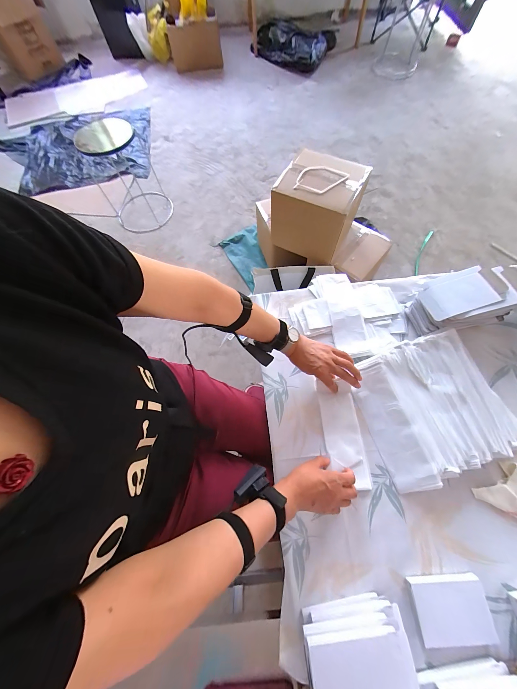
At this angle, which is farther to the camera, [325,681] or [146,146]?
[146,146]

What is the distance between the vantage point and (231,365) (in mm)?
1166

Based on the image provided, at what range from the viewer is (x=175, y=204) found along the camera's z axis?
1685mm

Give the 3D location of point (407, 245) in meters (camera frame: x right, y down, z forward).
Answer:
(0.871, -0.579, 1.377)

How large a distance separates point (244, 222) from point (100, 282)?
1.438m

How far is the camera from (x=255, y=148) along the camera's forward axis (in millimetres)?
1695

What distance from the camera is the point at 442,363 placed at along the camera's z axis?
537mm

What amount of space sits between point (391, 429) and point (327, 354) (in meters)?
0.221

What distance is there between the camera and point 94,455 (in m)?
0.213

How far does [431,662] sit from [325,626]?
0.198 metres

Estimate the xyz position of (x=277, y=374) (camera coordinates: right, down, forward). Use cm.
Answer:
(4.8, 7.5, 59.6)

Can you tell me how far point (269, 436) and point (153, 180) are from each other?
198.3 centimetres

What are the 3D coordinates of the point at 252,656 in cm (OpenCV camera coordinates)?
(-1.2, 60.7, 46.0)

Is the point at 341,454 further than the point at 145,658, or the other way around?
the point at 341,454

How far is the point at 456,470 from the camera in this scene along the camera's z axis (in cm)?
46.6

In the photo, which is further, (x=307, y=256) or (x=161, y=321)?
(x=161, y=321)

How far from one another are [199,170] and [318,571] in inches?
87.11

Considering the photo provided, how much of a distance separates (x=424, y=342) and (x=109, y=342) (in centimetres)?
62.5

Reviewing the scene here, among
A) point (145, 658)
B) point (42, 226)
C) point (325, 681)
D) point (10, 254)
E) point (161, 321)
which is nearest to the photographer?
point (10, 254)

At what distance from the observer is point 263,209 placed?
1.194 m

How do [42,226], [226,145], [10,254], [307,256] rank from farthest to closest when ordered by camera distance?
1. [226,145]
2. [307,256]
3. [42,226]
4. [10,254]

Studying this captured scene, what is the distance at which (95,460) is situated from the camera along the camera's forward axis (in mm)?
214

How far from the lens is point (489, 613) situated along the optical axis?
0.408 meters
